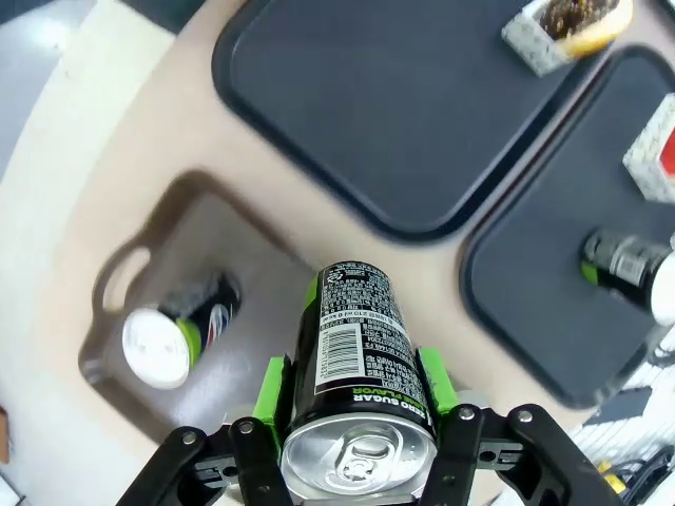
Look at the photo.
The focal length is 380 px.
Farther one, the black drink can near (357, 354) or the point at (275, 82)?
point at (275, 82)
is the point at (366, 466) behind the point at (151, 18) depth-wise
no
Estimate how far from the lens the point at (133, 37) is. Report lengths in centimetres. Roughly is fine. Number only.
28
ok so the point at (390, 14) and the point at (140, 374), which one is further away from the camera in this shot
point at (390, 14)
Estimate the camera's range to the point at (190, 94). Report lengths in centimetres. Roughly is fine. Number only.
29
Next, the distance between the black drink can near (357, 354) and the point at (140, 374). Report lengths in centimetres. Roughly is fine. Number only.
19
